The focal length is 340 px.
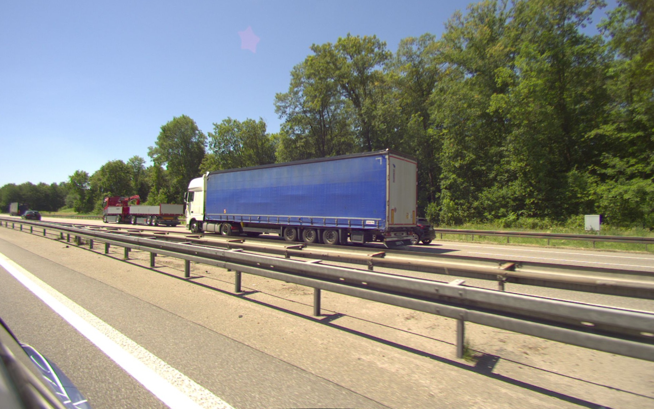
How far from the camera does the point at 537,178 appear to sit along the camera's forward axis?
103 feet

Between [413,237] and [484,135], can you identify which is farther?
[484,135]

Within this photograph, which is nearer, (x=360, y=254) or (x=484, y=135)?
(x=360, y=254)

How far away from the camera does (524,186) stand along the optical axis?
105ft

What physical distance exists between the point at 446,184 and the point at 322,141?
144 ft

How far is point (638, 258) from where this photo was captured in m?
13.4

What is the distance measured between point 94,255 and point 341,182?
31.1 feet

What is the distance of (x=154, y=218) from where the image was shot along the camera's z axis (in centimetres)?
3768

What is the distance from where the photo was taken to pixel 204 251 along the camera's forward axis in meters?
12.8

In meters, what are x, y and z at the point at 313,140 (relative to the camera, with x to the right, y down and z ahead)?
(-1.29, -9.82, 54.98)

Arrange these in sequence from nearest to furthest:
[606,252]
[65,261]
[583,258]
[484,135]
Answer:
1. [65,261]
2. [583,258]
3. [606,252]
4. [484,135]

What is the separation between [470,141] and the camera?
120 ft

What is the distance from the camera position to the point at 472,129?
130 feet

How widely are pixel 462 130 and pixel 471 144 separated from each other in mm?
4192

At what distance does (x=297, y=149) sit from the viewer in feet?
179

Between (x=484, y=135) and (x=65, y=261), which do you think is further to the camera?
(x=484, y=135)

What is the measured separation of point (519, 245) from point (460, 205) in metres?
7.51

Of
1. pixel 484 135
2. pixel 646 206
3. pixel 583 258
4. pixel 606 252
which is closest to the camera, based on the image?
pixel 583 258

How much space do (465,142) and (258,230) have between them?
26.9 m

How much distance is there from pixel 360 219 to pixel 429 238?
314 centimetres

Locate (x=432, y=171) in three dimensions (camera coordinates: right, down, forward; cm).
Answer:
(394, -110, 1217)

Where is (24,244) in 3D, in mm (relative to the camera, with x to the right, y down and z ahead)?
(-13040, 1770, 14895)

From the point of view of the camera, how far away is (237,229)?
1973 centimetres
